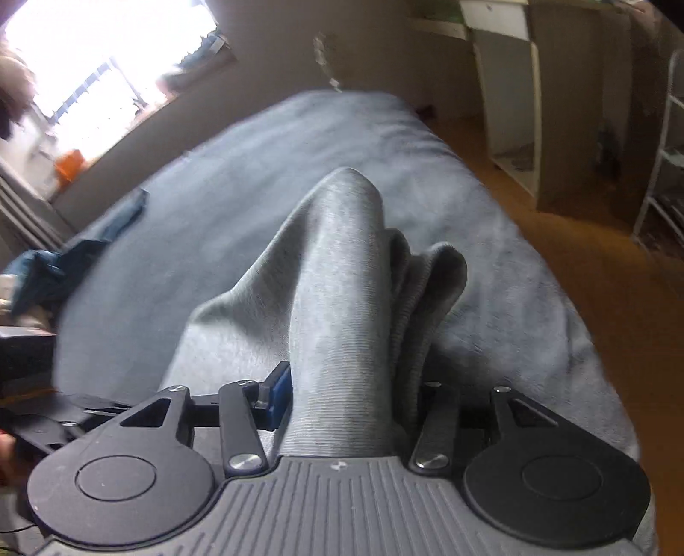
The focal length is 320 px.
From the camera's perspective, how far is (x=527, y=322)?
0.715ft

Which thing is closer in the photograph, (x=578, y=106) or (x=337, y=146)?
(x=337, y=146)

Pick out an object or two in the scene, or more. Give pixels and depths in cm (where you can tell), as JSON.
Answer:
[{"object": "wooden floor", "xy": [576, 256]}, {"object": "metal rack", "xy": [658, 170]}, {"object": "bed blanket", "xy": [299, 141], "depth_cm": 50.5}, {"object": "garment", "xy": [337, 265]}]

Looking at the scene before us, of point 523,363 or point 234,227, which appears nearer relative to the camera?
point 523,363

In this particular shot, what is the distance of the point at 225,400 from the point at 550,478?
0.268 feet

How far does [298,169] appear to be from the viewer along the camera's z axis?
0.45 metres

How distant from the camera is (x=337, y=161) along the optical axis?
0.43 meters

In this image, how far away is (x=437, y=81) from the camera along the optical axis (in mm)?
1191

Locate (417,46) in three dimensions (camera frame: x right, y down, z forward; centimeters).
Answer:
(33.7, -108.2, 105.6)

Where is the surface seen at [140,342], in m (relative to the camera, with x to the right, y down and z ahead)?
(-0.255, 0.062, 0.348)

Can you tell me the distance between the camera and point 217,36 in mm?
1124

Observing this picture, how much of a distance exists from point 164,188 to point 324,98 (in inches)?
16.69

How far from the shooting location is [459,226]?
0.30 metres

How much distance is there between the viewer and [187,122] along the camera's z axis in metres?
1.21

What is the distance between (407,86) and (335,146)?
1.09 metres

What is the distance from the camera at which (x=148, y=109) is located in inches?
50.32

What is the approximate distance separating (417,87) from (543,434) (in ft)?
5.10

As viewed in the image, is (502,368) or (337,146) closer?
(502,368)
